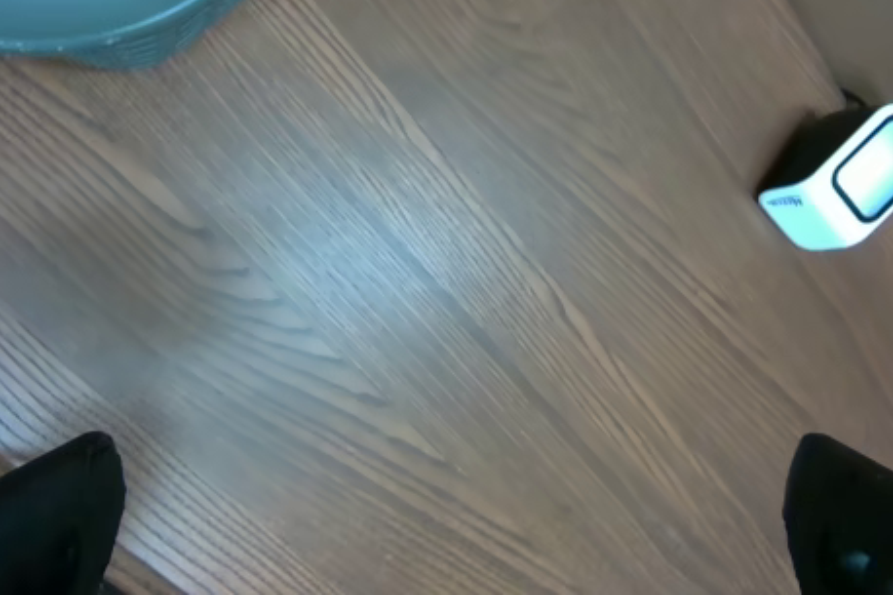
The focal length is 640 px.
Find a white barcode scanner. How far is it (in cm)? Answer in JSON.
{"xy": [854, 164], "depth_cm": 55.0}
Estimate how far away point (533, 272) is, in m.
0.516
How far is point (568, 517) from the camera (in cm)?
53.7
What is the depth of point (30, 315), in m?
0.388
